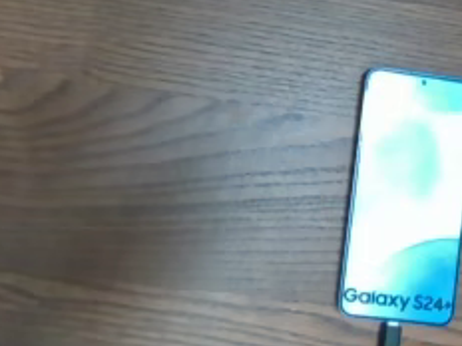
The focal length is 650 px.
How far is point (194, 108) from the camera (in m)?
0.405
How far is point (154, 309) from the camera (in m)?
0.400
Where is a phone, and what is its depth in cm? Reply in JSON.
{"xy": [417, 118], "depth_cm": 41.2}
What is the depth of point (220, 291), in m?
0.405
